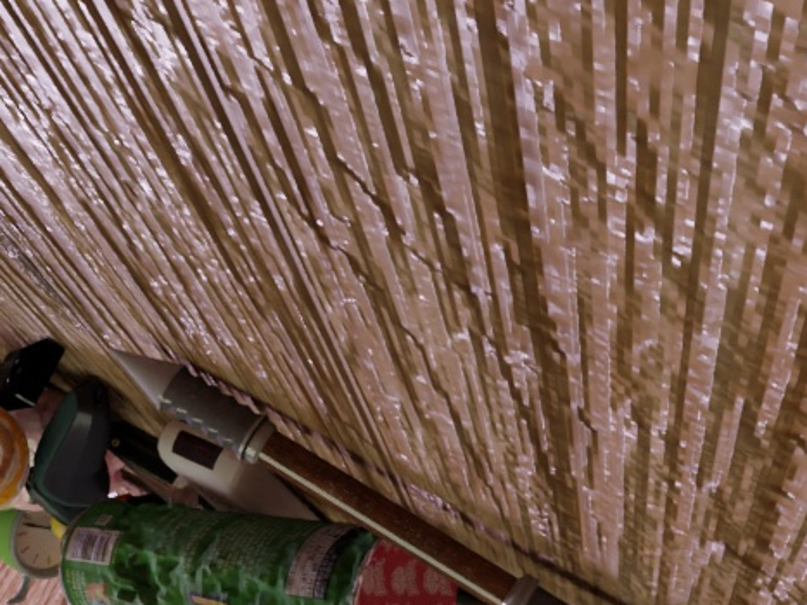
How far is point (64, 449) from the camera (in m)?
0.982
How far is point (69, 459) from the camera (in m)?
0.885
